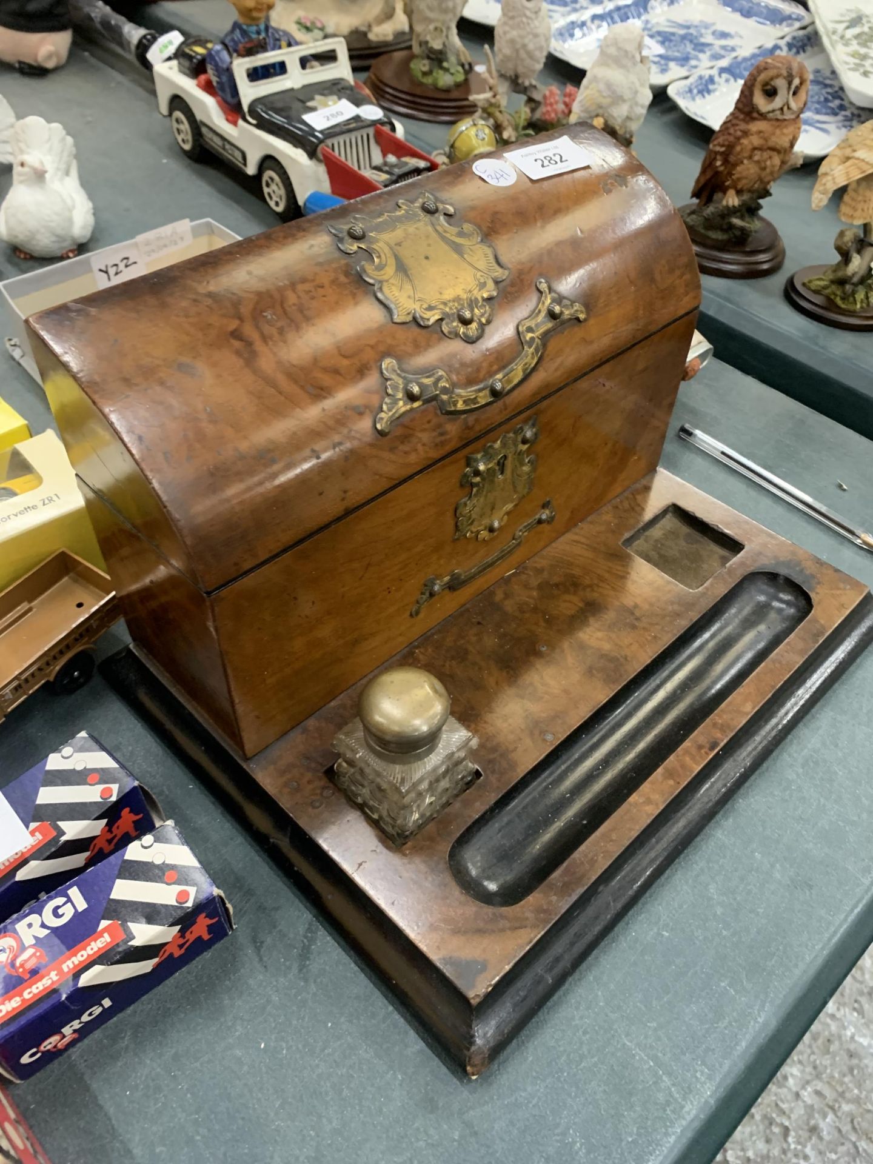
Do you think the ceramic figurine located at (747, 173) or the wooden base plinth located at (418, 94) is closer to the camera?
The ceramic figurine.
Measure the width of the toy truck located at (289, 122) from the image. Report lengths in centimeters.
13.0 cm.
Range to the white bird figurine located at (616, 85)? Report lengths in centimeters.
82.1 cm.
